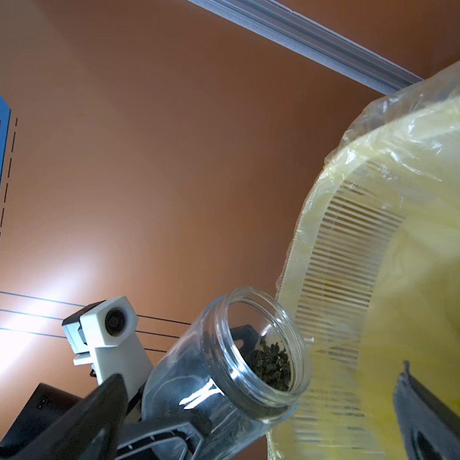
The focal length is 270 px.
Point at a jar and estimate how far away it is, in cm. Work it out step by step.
Position in the image: (202, 378)
Edges: (185, 333), (271, 427)
Apparent size = sqrt((271 - 185)^2 + (427 - 333)^2) = 127 px
True size: about 7.5 cm
Distance = focal length * true size / apparent size = 270 * 7.5 / 127 = 15.9 cm
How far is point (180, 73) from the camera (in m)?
0.534
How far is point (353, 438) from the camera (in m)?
0.237
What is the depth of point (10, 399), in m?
0.579
